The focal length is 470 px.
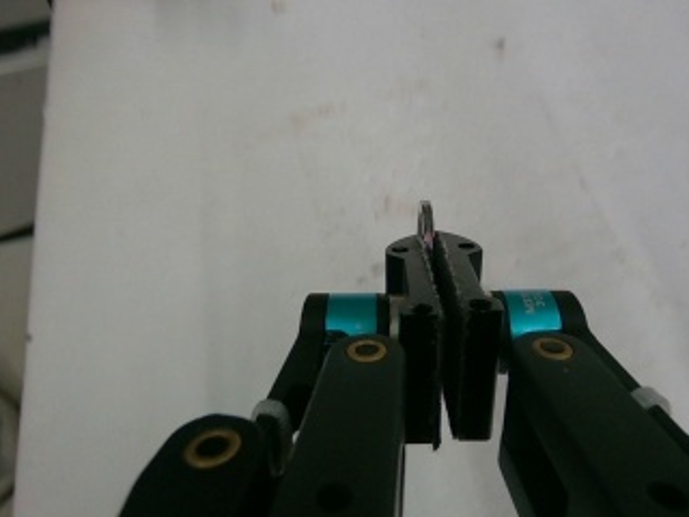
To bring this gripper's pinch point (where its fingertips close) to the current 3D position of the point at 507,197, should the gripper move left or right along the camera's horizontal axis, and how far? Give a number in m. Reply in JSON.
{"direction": "right", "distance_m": 0.057}

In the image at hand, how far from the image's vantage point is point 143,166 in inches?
10.04

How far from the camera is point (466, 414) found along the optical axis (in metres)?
0.08

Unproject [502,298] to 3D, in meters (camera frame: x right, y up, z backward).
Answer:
(0.030, -0.008, -0.087)

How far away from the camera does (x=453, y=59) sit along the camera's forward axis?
0.824ft

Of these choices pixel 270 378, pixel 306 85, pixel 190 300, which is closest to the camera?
pixel 270 378

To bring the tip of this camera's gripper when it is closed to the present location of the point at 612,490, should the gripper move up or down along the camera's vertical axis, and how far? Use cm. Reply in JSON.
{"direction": "down", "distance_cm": 1.7}

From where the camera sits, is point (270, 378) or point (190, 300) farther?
point (190, 300)

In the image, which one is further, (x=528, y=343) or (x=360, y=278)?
(x=360, y=278)

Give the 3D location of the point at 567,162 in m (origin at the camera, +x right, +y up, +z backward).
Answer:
(0.105, 0.045, -0.212)

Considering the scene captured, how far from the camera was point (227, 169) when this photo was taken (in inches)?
9.63

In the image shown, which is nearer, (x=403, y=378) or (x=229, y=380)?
(x=403, y=378)

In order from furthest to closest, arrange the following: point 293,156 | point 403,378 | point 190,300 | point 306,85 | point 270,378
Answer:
point 306,85
point 293,156
point 190,300
point 270,378
point 403,378

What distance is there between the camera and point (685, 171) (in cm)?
20.0

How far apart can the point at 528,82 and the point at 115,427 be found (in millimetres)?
251

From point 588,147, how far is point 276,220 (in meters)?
0.15

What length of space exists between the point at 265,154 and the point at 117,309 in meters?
0.10

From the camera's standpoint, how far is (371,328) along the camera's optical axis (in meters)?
0.09

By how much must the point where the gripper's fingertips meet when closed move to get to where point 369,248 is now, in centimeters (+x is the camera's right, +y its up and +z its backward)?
(-0.6, 1.1, -9.9)

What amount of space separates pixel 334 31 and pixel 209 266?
158mm

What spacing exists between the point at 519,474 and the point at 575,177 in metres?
0.17

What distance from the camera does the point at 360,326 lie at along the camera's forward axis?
0.09 m

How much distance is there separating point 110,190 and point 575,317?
0.789ft

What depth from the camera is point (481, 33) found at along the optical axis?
256 millimetres

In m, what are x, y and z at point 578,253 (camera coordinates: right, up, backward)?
(0.100, 0.002, -0.193)

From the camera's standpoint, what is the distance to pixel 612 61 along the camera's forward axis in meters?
0.23

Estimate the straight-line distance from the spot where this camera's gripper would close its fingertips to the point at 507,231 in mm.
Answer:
108
